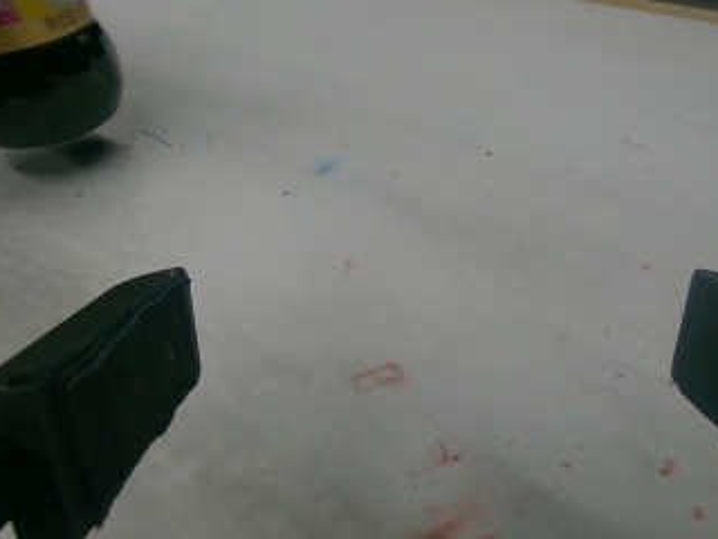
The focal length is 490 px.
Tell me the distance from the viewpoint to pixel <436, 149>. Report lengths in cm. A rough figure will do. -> 22 cm
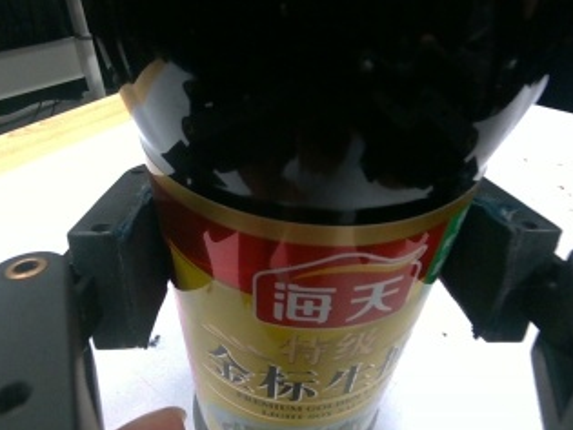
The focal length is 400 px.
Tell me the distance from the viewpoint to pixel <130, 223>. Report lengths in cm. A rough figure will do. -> 8 cm
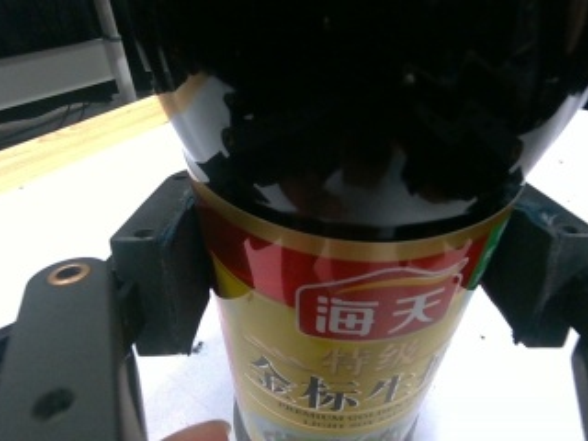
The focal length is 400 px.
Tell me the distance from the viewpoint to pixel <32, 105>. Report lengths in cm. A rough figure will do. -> 165 cm
